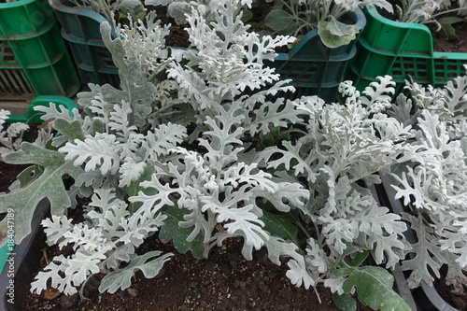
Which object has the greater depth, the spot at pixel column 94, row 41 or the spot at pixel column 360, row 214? The spot at pixel column 94, row 41.
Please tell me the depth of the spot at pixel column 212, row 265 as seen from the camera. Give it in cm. Around 61.8 cm.
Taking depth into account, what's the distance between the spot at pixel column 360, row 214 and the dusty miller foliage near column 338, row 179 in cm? Around 5.5 cm.
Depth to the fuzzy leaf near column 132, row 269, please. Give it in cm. Around 54.3 cm.
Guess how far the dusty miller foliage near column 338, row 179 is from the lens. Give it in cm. Around 61.0 cm.
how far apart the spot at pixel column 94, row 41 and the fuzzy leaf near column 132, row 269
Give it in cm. Around 31.6 cm.
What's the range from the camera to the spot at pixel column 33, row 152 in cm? Around 58.2 cm.
